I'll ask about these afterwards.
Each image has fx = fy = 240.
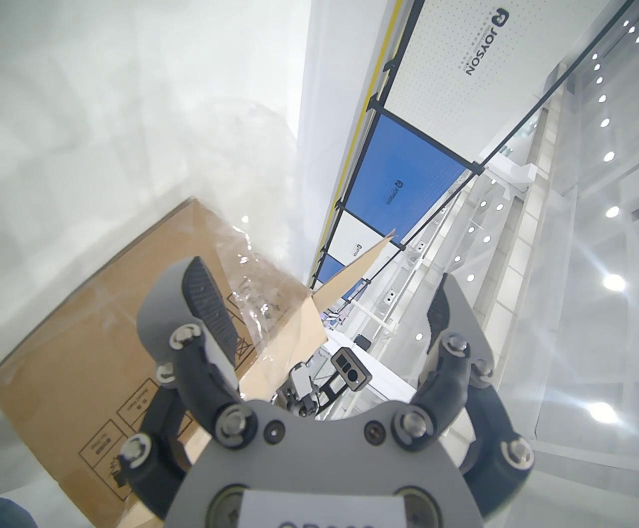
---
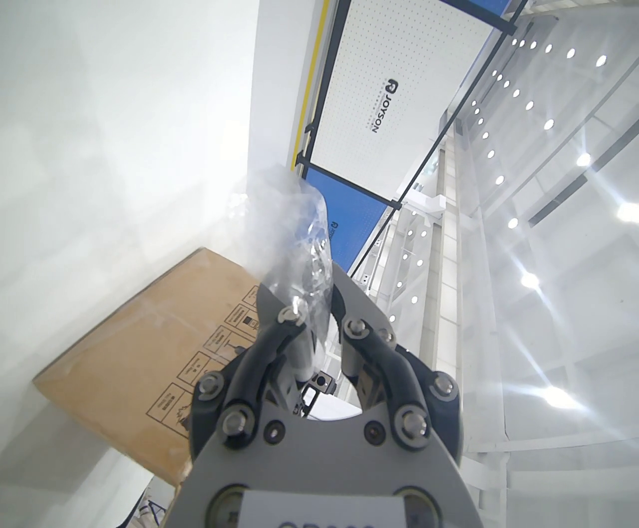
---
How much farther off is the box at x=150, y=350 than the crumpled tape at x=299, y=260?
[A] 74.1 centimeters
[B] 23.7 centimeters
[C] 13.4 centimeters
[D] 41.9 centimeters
[C] 13.4 centimeters
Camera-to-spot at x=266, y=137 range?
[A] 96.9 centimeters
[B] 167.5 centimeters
[B] 167.5 centimeters
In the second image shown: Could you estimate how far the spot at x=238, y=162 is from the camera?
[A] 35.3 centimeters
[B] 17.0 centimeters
[A] 35.3 centimeters
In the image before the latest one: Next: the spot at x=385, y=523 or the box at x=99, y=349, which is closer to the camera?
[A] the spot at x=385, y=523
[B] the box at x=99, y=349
[A] the spot at x=385, y=523
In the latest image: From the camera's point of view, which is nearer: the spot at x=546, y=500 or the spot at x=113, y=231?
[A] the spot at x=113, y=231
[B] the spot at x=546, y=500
[A] the spot at x=113, y=231
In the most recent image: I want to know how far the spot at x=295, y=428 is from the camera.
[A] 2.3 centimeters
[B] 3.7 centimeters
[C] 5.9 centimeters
[C] 5.9 centimeters
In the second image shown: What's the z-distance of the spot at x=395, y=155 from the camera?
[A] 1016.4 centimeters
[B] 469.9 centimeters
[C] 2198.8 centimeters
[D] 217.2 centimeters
[D] 217.2 centimeters
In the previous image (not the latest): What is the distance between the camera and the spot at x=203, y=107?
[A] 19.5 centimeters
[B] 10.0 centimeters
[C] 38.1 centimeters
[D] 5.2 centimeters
[A] 19.5 centimeters
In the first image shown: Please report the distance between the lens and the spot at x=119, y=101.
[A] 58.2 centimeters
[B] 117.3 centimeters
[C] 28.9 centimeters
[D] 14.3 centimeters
[D] 14.3 centimeters
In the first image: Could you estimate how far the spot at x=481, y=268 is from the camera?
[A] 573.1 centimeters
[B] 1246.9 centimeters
[A] 573.1 centimeters
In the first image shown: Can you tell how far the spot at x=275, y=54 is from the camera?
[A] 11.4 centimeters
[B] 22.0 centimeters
[B] 22.0 centimeters
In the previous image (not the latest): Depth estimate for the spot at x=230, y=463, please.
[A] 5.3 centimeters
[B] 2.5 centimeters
[A] 5.3 centimeters
